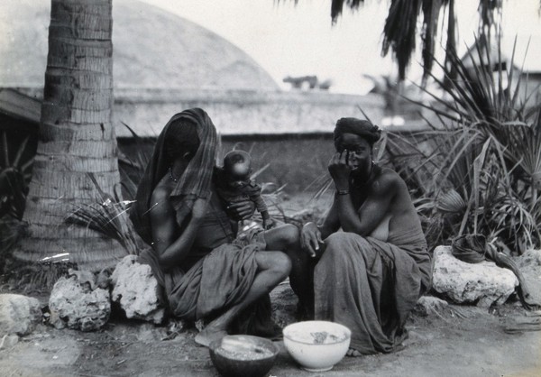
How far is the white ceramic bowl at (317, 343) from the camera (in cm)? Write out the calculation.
Endpoints: (283, 340), (350, 340)
Real size ≈ 35.9 cm
Size in pixels = 350 - 283 = 67 px
Focal length ≈ 620 px
Depth = focal length × real size / size in pixels = 620 × 35.9 / 67 = 332.2 cm
